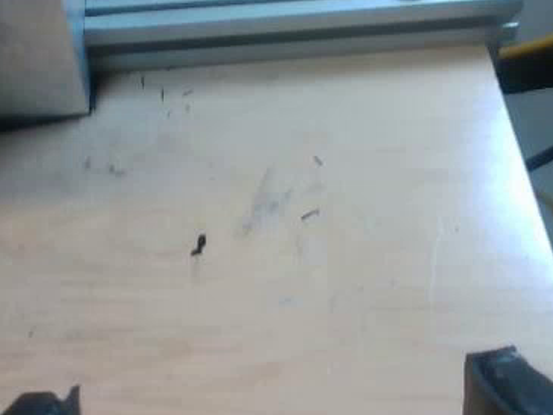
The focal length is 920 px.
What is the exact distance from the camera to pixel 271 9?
510 millimetres

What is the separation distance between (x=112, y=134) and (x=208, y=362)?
0.155m

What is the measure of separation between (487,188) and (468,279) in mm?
58

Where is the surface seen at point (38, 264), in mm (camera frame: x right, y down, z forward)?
(-112, 27, 434)

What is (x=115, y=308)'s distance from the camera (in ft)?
1.363

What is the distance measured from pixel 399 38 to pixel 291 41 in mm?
60

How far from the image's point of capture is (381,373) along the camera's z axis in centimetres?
38.9

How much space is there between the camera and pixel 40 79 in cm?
47.7

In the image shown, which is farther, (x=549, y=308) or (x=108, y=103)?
(x=108, y=103)

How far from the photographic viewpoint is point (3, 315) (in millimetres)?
415

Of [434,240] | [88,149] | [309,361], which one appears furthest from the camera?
[88,149]

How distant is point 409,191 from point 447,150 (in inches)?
1.38

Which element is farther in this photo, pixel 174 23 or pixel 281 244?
pixel 174 23

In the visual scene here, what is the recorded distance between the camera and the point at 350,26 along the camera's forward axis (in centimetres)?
51.7

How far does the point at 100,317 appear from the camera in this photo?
0.413m

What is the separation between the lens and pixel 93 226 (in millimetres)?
448

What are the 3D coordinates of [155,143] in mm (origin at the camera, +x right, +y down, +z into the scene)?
(-64, -34, 487)
